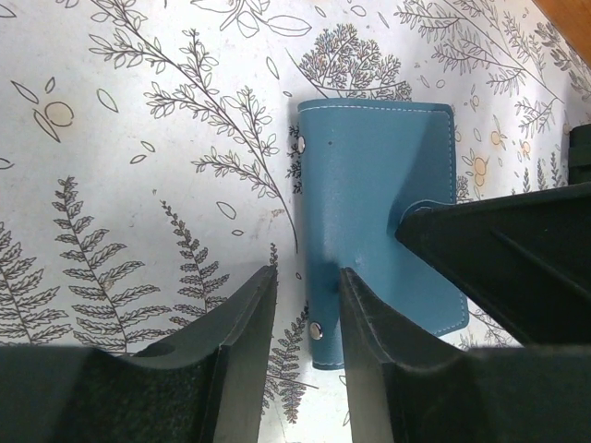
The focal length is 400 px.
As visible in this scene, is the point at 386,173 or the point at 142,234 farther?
the point at 386,173

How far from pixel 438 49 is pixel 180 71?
0.457 ft

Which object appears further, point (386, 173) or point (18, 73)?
point (386, 173)

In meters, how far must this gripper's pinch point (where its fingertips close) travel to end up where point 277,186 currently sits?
0.036

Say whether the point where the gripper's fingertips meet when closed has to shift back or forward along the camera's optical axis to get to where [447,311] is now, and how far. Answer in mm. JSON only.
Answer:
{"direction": "forward", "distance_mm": 29}

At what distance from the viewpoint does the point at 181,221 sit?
0.450 feet

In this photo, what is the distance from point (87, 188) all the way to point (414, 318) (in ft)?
0.441

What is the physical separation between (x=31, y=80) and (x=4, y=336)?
0.073 m

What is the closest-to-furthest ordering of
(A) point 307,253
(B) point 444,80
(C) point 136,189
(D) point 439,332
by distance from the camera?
(C) point 136,189, (A) point 307,253, (D) point 439,332, (B) point 444,80

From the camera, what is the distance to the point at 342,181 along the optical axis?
152 mm

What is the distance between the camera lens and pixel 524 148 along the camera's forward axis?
9.67 inches

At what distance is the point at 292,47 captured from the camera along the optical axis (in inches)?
6.35

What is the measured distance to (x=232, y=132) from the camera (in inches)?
5.80

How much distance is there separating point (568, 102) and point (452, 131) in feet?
0.551

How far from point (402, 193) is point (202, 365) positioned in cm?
12.2

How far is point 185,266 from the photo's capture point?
0.137 meters

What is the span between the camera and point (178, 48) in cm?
13.8

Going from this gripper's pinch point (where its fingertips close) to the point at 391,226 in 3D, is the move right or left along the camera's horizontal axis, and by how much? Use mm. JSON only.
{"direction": "right", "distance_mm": 35}

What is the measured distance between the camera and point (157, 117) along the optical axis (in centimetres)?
13.4

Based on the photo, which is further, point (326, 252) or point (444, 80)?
point (444, 80)

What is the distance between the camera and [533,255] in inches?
4.98

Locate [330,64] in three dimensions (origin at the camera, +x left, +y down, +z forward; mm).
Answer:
(-15, -68, 170)

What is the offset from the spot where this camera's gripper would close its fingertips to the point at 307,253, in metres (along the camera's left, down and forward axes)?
(0.000, -0.008, 0.004)

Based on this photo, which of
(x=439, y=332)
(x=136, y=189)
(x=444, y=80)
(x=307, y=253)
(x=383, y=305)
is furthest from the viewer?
(x=444, y=80)

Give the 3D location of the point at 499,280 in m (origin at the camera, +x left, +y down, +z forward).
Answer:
(-0.071, 0.020, 0.134)

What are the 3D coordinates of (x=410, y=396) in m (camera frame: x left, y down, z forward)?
(-0.014, 0.022, 0.048)

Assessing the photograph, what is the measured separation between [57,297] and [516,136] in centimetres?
25.4
